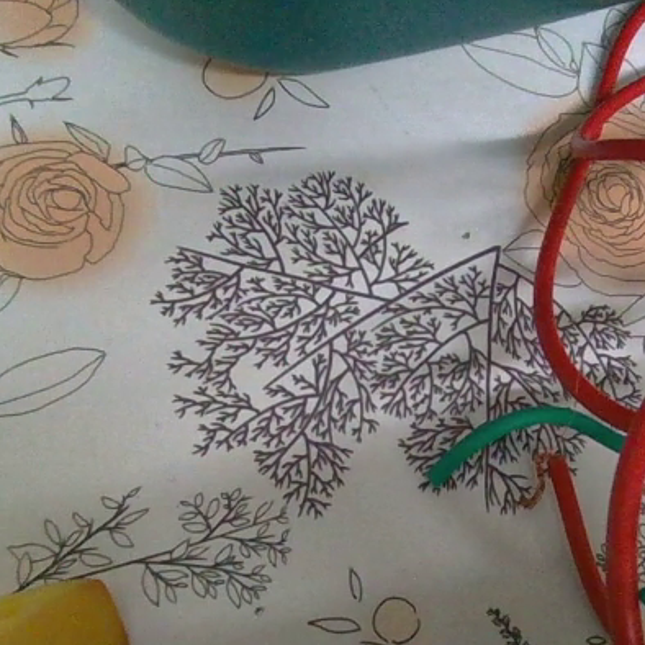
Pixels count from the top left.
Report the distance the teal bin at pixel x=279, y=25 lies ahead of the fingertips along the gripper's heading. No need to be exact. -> Roughly 5 centimeters.
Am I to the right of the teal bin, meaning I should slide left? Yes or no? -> Yes.
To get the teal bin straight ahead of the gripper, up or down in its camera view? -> Up.
